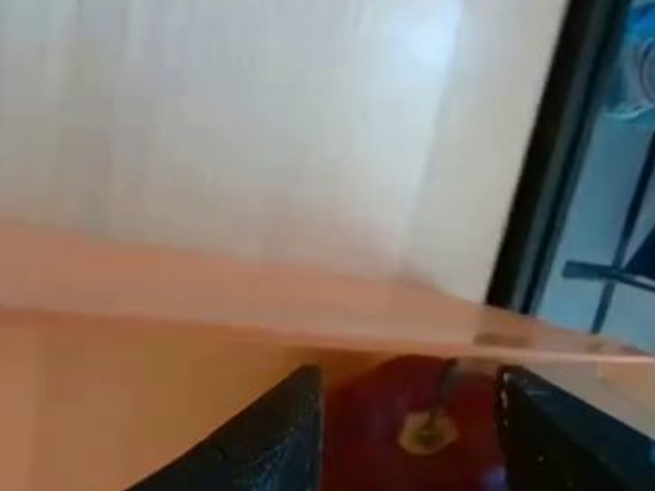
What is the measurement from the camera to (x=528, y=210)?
0.721ft

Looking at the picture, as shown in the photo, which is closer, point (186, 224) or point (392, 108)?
point (186, 224)

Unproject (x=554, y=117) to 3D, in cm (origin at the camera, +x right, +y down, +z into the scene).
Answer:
(8.3, -4.7, 21.5)

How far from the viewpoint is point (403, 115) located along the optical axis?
0.585ft

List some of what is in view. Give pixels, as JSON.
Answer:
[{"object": "fruit", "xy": [406, 442]}]

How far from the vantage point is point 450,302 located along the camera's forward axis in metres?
0.190

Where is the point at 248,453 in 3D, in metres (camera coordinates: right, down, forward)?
(-0.009, 0.025, 0.069)

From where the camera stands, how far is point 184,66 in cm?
13.6

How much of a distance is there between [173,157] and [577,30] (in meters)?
0.155

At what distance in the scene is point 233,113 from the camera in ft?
0.478

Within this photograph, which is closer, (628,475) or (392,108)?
(628,475)

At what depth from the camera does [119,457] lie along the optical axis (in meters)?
0.150

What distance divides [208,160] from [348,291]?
53 millimetres

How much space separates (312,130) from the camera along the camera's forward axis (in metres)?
0.160

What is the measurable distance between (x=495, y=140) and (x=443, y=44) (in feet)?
0.144

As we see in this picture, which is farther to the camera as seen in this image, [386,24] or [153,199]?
[386,24]

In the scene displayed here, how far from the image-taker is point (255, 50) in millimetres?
144

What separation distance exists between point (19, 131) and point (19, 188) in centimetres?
1.1
